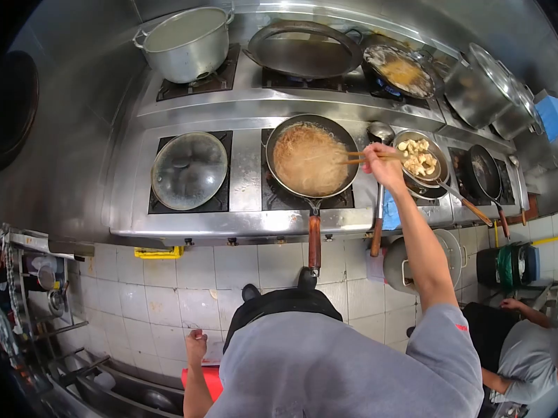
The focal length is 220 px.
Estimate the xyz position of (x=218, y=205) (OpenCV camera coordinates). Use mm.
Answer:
(-189, -12, 657)

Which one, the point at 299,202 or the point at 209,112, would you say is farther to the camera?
the point at 209,112

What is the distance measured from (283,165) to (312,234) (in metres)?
0.258

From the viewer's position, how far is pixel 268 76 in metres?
0.633

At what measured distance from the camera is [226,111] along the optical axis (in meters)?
0.757

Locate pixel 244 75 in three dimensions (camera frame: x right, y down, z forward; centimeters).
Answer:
(-13.8, -49.5, 67.9)

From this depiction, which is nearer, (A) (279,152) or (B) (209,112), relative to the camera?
(A) (279,152)

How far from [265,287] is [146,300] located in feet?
2.935

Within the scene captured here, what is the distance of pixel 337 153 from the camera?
26.10 inches

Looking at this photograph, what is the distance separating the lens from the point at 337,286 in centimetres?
134.8

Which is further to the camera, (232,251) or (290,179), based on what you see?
(232,251)

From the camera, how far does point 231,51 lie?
2.283ft

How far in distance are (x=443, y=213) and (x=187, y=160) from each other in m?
0.995

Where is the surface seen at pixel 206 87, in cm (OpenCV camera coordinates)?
(-28.3, -46.0, 69.1)

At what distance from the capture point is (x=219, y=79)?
65.0 cm

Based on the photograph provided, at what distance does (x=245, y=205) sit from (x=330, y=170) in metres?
0.289

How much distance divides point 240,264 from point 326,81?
1.162 metres

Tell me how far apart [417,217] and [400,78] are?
1.994 ft

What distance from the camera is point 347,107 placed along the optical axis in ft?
2.544

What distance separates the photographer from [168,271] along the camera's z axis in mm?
1312

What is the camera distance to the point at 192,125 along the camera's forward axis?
0.755m
